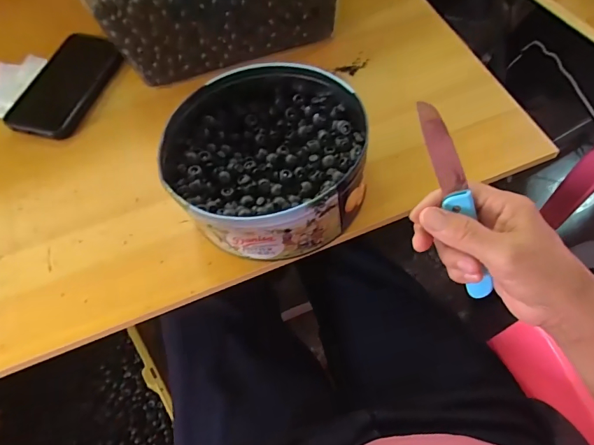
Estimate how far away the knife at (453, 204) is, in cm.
30.8
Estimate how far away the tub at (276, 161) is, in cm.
42.1
